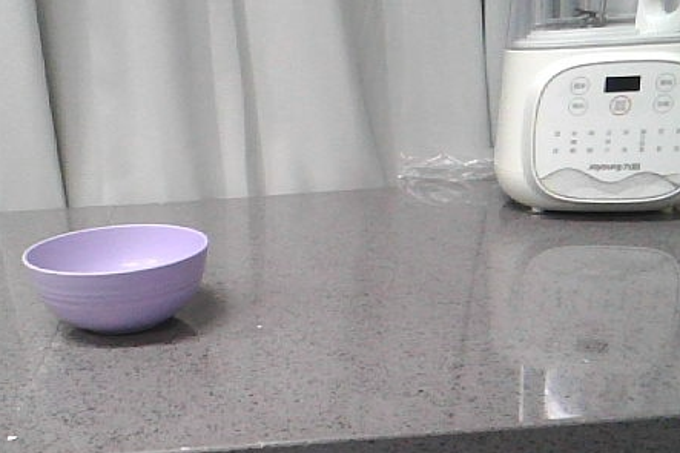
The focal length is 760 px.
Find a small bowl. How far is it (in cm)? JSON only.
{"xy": [115, 280], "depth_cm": 49.2}
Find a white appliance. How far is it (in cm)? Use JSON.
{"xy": [614, 57], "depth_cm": 70.8}
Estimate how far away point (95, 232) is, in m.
0.605
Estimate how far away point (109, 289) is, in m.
0.495
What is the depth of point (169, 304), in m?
0.525
